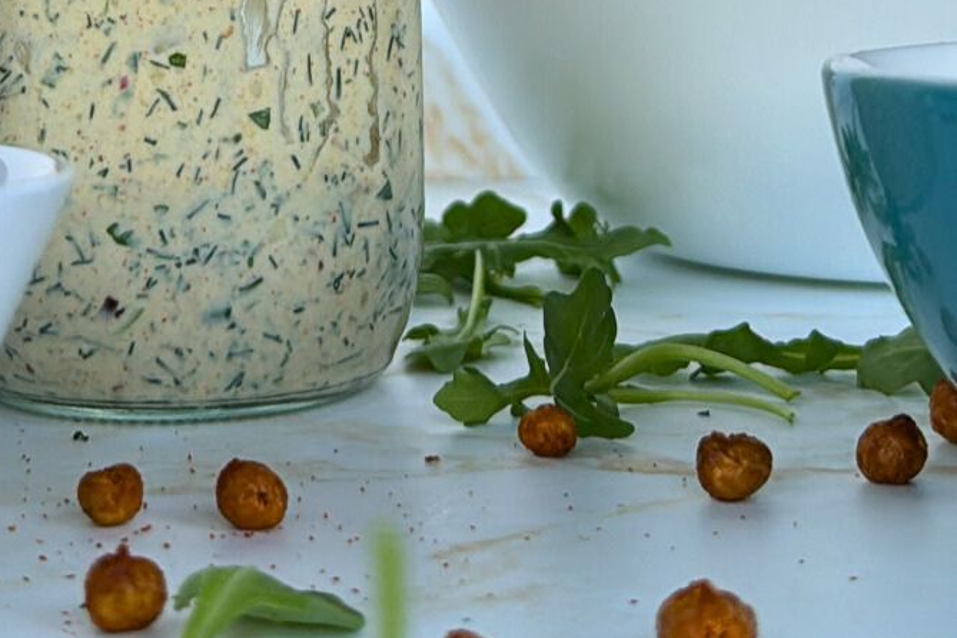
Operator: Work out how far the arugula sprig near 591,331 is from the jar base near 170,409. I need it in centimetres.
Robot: about 6.5 centimeters
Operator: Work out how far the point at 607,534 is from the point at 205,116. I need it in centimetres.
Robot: about 8.9 centimeters
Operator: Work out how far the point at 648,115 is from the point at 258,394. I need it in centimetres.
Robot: about 13.2 centimeters
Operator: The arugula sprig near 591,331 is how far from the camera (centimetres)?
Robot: about 47.8 centimeters
